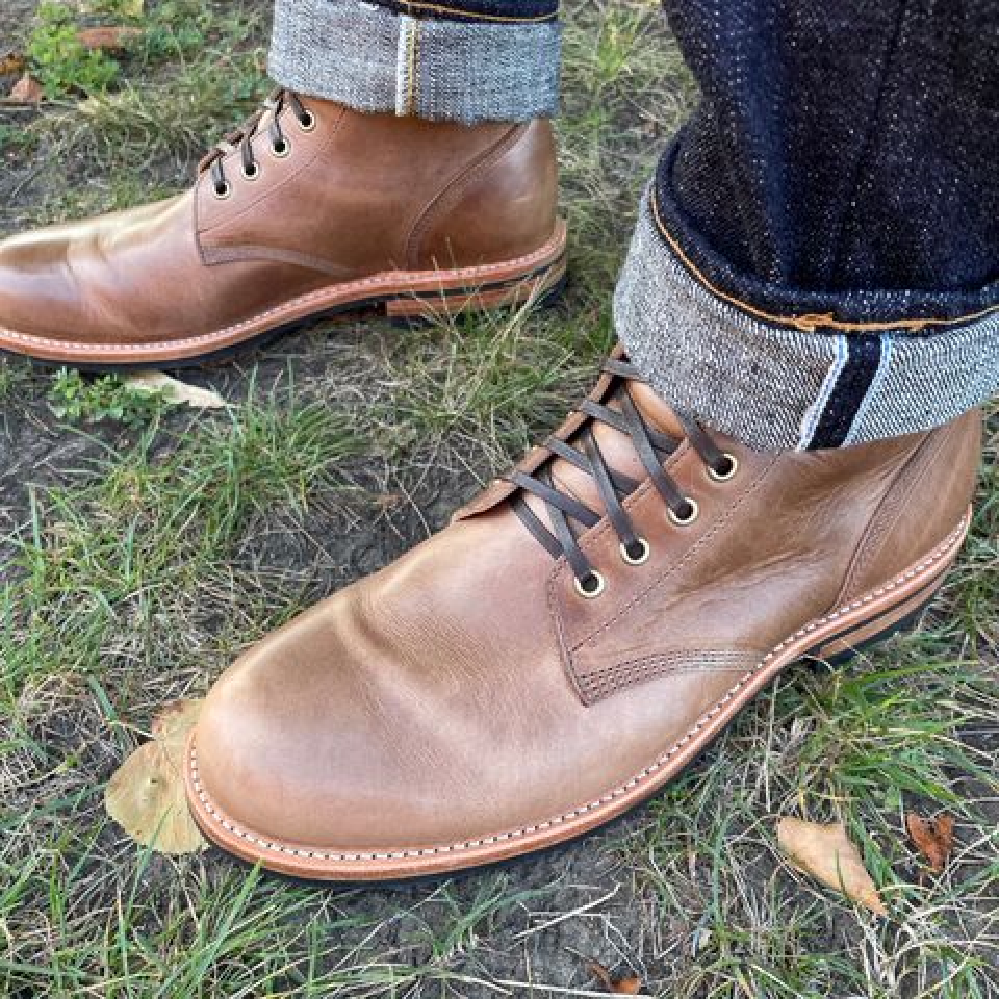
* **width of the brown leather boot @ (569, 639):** 104 millimetres
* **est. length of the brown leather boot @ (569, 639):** 265 millimetres
